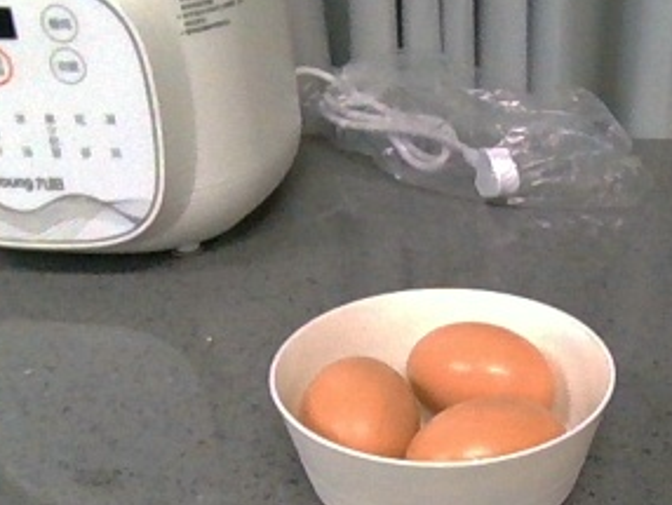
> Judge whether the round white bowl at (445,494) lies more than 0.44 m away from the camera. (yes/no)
no
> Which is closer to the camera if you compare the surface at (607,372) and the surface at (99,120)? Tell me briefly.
the surface at (607,372)
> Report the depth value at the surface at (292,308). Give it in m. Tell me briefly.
0.482 m or so.
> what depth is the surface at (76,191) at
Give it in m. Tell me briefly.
Around 0.498 m.
